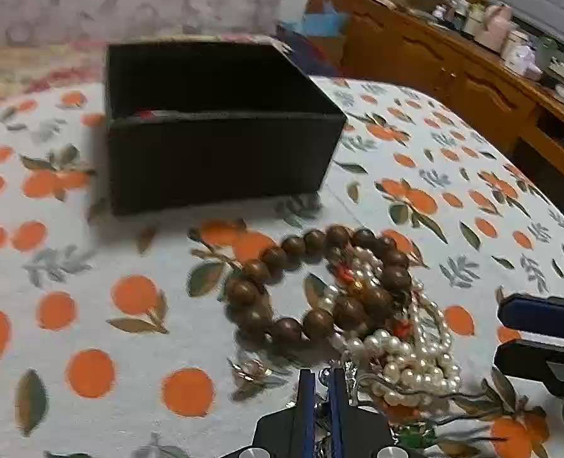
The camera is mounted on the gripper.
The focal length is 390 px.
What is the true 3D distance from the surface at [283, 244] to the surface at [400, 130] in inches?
Roughly 8.9 inches in a straight line.
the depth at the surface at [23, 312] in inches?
Maybe 5.6 inches.
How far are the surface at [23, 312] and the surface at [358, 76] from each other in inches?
Best guess: 76.6 inches.
